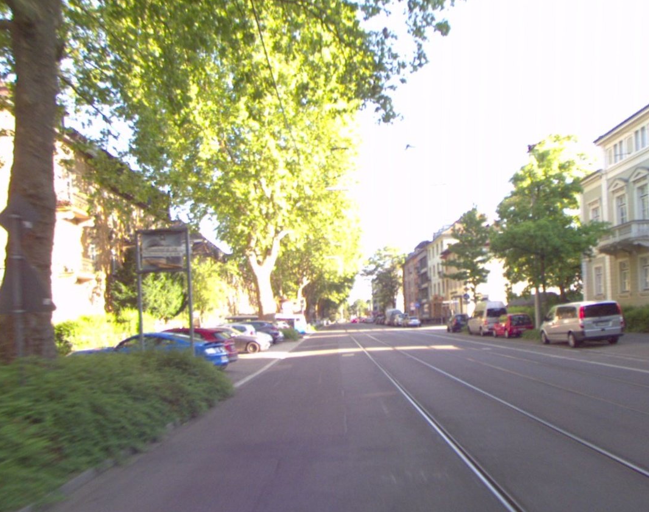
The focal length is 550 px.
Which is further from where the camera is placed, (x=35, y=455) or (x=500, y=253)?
(x=500, y=253)

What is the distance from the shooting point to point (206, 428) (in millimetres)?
8917

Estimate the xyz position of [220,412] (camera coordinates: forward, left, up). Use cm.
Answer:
(1056, 200, -307)

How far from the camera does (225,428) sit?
8765mm

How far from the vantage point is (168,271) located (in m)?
13.7

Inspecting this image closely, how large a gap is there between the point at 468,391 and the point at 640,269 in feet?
76.1

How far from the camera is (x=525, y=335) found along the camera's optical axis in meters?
30.3

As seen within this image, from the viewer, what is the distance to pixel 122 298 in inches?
1566

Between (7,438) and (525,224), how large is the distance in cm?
2502

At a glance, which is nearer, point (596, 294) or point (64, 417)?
point (64, 417)

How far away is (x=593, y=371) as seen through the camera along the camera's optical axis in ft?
46.1

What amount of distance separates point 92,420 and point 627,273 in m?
32.0

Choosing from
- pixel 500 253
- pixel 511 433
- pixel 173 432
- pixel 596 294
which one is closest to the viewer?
pixel 511 433

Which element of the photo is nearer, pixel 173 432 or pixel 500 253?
pixel 173 432

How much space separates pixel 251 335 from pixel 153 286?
46.4ft

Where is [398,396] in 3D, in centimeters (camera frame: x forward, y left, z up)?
(1122, -157, -293)

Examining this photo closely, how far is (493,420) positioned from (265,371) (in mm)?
12536

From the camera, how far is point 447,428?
7.77m

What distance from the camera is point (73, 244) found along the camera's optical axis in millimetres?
35787

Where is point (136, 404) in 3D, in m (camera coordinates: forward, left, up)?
(7.79, 2.67, -2.14)

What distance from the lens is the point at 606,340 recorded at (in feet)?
71.7

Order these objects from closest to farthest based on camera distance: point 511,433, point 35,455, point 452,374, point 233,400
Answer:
point 35,455
point 511,433
point 233,400
point 452,374

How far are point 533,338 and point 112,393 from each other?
2577cm
